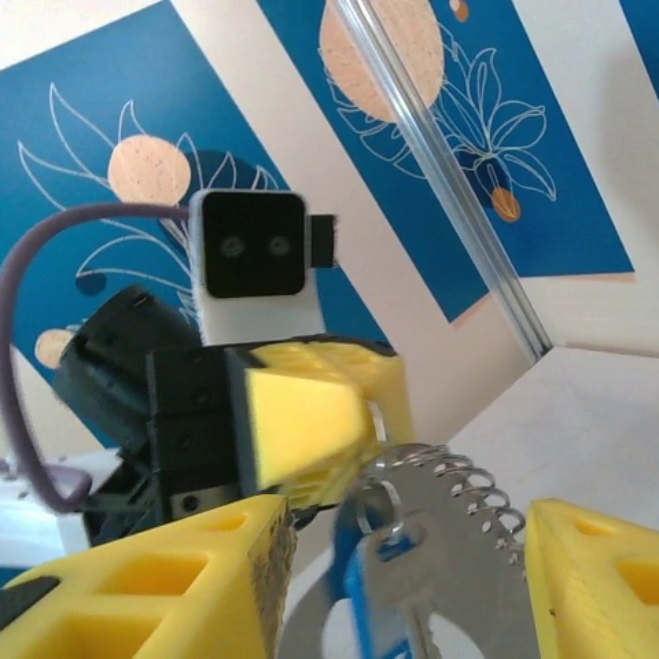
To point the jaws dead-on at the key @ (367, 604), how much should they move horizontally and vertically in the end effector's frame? Go 0.010 metres to the left and 0.045 metres down.
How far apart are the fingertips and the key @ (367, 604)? Looks like 0.048 metres.
